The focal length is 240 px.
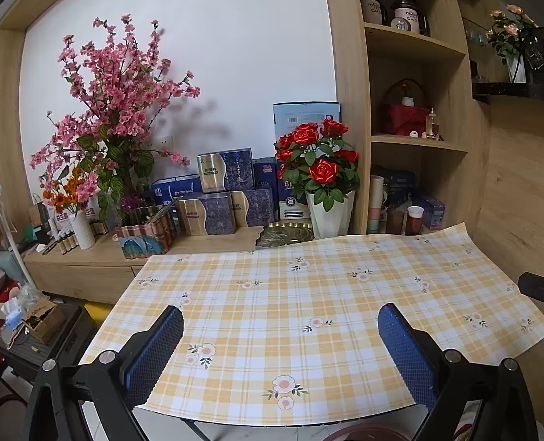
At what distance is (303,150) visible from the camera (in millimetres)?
692

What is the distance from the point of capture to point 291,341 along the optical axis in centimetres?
44.1

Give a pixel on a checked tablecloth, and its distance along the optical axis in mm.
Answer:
[320, 290], 580 mm

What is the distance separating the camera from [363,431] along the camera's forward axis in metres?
0.35

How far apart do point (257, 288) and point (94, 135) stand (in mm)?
943

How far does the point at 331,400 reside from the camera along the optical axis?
0.31 m

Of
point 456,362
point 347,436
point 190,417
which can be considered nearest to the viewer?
point 456,362

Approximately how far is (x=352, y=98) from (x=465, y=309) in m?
0.73

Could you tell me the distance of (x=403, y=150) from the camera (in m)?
0.98

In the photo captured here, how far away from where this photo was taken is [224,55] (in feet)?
2.90

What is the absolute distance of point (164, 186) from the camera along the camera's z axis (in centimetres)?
104.2

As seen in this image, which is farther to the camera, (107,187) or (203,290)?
(107,187)

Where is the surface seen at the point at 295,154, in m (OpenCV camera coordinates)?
(0.070, -0.200, 0.706)

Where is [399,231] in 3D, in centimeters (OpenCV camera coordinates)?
(49.7, 3.5, 85.1)

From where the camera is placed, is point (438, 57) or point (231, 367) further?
point (438, 57)

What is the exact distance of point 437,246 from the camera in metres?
0.71

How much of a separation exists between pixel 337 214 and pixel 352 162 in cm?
18.2

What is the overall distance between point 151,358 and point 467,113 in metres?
1.01
